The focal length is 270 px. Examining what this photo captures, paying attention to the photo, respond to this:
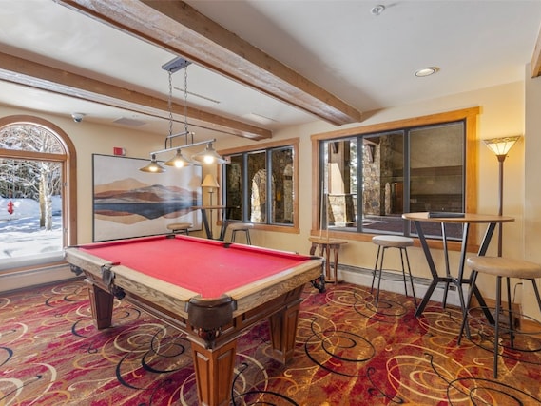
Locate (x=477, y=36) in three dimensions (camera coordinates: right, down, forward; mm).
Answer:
(1710, -1375, 2247)

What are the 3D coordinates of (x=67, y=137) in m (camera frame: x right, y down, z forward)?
(-3.40, -1.10, 4.42)

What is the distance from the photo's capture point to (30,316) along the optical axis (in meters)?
3.05

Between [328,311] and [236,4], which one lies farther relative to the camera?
[328,311]

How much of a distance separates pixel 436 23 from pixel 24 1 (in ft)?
9.65

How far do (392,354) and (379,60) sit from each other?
2719 mm

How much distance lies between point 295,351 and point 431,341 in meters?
1.30

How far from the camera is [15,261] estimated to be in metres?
3.74

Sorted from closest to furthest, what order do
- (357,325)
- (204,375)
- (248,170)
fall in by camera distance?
(204,375), (357,325), (248,170)

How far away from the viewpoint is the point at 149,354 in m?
2.33

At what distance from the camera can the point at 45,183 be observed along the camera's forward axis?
4380 millimetres

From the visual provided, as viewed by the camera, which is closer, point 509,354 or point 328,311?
point 509,354

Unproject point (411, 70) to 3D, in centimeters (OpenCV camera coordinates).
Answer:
(149, -140, 286)

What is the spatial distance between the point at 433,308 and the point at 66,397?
12.2 ft

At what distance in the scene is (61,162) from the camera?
4474 millimetres

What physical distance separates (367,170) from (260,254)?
10.8 ft

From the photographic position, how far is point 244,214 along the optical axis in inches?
240

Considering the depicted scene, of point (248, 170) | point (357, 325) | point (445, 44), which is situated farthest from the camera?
point (248, 170)

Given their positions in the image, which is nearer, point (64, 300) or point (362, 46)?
point (362, 46)

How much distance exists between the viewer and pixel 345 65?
8.90ft

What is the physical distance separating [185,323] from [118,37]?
7.51 feet

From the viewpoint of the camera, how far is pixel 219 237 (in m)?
6.38

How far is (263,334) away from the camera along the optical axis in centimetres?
272
